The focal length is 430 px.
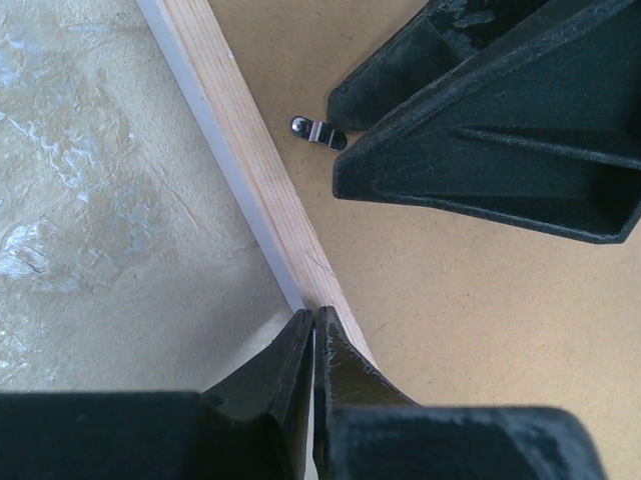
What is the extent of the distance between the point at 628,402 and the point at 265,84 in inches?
10.90

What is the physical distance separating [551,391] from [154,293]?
0.20 meters

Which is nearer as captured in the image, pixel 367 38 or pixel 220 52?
pixel 220 52

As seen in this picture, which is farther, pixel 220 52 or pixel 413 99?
pixel 220 52

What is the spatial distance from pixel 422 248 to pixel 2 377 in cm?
15.4

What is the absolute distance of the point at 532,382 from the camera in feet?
0.71

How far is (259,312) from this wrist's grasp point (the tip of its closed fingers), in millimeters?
25

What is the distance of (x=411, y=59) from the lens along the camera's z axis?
0.460ft

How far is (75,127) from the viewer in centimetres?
13.4

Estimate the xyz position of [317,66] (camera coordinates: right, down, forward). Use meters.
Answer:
(-0.001, -0.063, 0.156)

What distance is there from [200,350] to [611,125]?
0.467ft

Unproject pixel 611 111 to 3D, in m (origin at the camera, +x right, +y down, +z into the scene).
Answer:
(0.071, -0.031, 0.101)

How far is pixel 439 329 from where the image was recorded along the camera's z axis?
189 millimetres

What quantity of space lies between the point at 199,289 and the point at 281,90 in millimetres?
75

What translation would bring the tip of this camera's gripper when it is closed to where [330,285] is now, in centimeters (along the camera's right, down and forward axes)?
(0.5, -1.1, 0.2)

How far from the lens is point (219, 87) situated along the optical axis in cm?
13.3

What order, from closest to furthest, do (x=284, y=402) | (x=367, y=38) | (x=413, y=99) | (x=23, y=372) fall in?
1. (x=284, y=402)
2. (x=413, y=99)
3. (x=23, y=372)
4. (x=367, y=38)

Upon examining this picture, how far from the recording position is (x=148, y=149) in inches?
5.63

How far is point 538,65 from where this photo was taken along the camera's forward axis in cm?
9.4

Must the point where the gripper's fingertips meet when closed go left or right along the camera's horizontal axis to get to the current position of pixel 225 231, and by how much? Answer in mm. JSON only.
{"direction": "left", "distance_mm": 32}

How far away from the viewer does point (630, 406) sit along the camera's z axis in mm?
252

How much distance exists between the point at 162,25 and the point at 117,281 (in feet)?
0.27

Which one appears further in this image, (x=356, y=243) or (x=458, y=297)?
(x=458, y=297)

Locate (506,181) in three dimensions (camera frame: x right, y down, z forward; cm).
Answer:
(5.0, -1.6, 11.5)

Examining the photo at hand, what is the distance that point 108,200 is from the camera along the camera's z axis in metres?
0.14

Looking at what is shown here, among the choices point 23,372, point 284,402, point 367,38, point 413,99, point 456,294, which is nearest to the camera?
point 284,402

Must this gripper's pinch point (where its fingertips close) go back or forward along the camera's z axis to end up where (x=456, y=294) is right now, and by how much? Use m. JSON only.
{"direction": "forward", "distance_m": 0.045}
